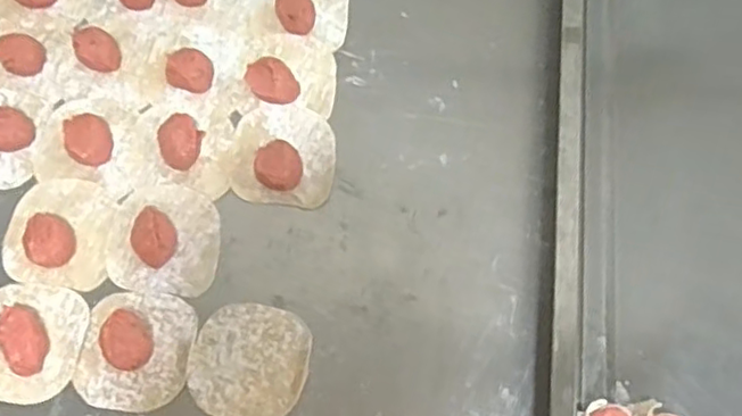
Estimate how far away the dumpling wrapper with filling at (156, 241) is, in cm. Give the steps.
Endpoints: (107, 239), (221, 239)
True size ~ 7.9 cm
Size in the image = 221 - 107 = 114 px
Focal length ~ 720 px
Distance = focal length * true size / size in the image = 720 * 7.9 / 114 = 49.9 cm
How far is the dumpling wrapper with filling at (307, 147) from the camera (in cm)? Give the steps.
Endpoints: (230, 157), (336, 156)
True size ~ 7.8 cm
Size in the image = sqrt((336 - 230)**2 + (157 - 156)**2) = 106 px
Distance = focal length * true size / size in the image = 720 * 7.8 / 106 = 53.0 cm
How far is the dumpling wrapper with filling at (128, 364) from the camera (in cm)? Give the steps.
Endpoints: (79, 354), (189, 353)
True size ~ 7.1 cm
Size in the image = sqrt((189 - 79)**2 + (354 - 353)**2) = 110 px
Distance = focal length * true size / size in the image = 720 * 7.1 / 110 = 46.5 cm
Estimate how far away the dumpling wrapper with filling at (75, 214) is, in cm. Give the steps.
Endpoints: (3, 237), (108, 237)
True size ~ 7.2 cm
Size in the image = 108 - 3 = 105 px
Distance = focal length * true size / size in the image = 720 * 7.2 / 105 = 49.4 cm
